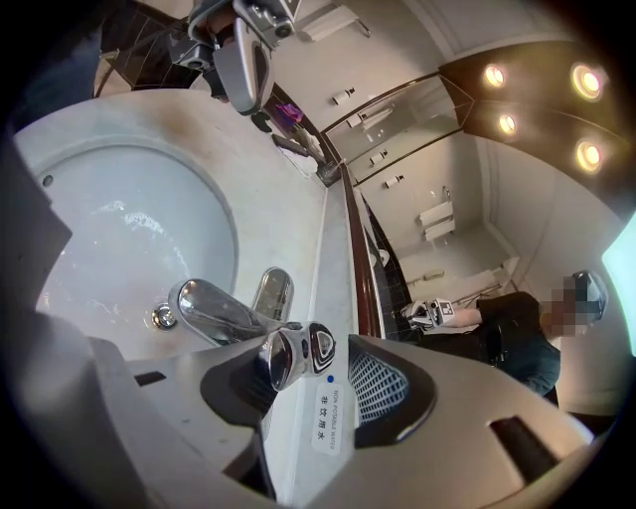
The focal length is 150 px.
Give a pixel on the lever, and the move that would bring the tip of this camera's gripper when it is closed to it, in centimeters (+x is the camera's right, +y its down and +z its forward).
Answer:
(291,357), offset (-1.5, 1.9, -1.0)

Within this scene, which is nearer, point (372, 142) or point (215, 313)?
point (215, 313)

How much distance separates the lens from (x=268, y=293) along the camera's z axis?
0.225m

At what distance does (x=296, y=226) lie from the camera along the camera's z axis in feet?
1.222

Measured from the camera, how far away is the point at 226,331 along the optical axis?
10.0 centimetres

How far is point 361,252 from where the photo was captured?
301 millimetres

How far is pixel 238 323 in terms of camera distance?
0.100 meters

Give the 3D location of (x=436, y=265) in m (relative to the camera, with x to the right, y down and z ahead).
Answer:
(1.230, 0.070, 1.348)

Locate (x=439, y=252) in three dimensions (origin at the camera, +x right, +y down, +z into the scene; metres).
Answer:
(1.302, -0.080, 1.377)

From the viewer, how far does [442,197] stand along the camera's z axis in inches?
42.74

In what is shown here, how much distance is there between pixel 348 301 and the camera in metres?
0.247

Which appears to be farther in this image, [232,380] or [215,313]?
[215,313]

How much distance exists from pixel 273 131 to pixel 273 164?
24.5cm

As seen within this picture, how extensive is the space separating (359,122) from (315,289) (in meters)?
1.216

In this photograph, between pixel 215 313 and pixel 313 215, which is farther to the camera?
pixel 313 215

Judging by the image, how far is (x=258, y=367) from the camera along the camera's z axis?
71mm

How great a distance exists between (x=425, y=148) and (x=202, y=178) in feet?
4.652

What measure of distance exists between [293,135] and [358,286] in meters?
0.876
